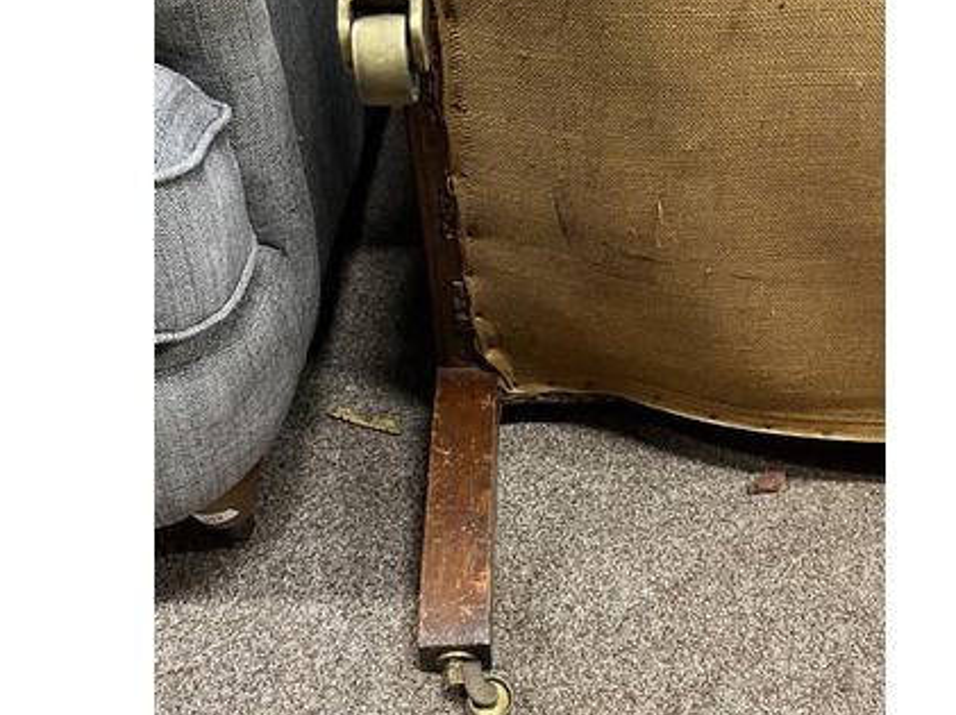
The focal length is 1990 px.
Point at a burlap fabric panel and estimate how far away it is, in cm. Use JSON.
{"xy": [680, 87], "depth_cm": 140.2}
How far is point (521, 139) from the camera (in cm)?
145.3
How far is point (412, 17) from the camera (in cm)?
107.4
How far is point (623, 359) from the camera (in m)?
1.574
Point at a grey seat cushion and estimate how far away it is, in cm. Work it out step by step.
Location: (196, 212)
Endpoints: (185, 78), (200, 332)
Apparent span = sqrt((200 - 185)^2 + (332 - 78)^2) = 254 px
Physical span ≈ 17.6 cm
Distance = focal length * physical span / apparent span = 1990 * 17.6 / 254 = 137.9 cm
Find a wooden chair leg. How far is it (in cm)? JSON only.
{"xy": [464, 545], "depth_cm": 148.0}
